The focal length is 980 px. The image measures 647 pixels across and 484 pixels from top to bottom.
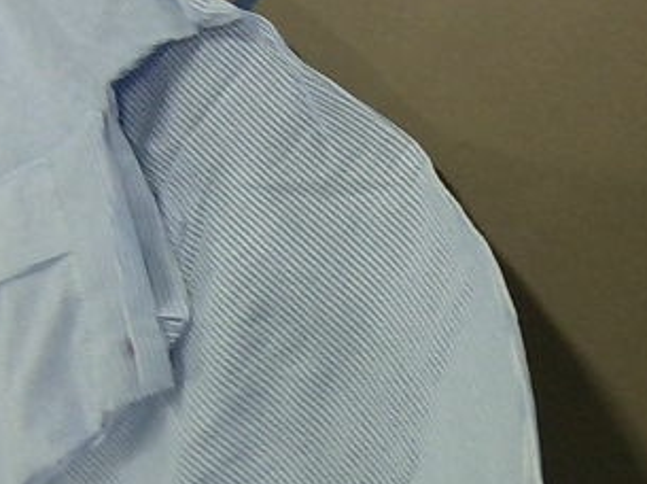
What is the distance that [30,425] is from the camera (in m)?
0.424

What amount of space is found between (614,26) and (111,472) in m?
0.262

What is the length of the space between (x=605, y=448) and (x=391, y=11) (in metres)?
0.185

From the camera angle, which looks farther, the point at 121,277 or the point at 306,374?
the point at 121,277

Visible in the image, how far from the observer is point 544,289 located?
0.340 m

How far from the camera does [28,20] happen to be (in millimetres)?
465

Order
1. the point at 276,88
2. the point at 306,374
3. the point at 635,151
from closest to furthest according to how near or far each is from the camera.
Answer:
the point at 635,151
the point at 306,374
the point at 276,88

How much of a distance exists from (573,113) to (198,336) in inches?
6.71

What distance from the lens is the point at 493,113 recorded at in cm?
35.8

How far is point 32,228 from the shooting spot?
44.2cm

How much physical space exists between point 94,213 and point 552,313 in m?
0.196

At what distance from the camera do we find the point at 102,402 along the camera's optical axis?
16.02 inches

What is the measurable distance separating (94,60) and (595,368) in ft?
0.801

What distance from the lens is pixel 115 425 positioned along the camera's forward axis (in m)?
0.409

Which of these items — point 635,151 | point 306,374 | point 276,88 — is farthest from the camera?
point 276,88

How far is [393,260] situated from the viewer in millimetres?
368

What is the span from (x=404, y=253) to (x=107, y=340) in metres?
0.128

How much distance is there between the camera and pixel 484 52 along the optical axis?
1.192 feet

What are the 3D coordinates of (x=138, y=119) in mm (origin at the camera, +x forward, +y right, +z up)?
(420, -75, 50)

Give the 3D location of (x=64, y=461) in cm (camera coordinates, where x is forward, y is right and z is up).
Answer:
(41.9, -10.6, -9.1)

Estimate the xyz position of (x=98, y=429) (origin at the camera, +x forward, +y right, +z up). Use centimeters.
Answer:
(41.1, -9.1, -7.7)

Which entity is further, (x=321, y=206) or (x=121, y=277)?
(x=121, y=277)
